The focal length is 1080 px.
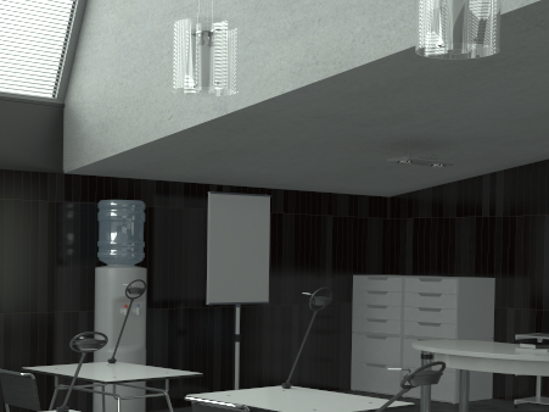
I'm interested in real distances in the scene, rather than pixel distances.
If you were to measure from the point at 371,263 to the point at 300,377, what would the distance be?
1505mm

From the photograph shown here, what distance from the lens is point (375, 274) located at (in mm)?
11218

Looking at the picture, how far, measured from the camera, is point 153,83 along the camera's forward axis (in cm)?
781

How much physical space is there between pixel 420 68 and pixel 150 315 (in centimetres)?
364

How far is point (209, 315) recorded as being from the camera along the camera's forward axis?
9.62 m

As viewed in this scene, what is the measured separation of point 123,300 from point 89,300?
43 cm

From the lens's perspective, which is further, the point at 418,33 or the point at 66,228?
the point at 66,228

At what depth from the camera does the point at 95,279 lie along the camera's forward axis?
28.0 ft

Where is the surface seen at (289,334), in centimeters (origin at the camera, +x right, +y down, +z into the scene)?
(14, 123, 1032)

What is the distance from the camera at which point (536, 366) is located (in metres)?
6.91

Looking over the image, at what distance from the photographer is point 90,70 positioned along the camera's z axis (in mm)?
8387

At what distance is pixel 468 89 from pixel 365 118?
84 cm

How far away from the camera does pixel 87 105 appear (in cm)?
840

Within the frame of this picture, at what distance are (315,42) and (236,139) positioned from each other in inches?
59.4

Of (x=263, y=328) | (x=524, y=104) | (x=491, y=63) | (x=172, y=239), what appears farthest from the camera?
(x=263, y=328)

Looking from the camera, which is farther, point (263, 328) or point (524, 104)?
point (263, 328)

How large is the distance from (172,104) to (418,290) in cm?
372

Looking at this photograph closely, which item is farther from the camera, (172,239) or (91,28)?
(172,239)

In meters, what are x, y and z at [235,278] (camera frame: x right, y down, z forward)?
(-0.34, 0.63, 9.31)

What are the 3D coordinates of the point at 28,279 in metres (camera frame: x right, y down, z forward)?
(-1.91, 0.57, 8.32)

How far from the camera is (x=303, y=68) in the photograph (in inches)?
265

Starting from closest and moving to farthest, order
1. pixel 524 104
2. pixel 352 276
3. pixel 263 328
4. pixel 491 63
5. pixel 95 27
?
pixel 491 63 → pixel 524 104 → pixel 95 27 → pixel 263 328 → pixel 352 276

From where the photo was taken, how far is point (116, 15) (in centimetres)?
819
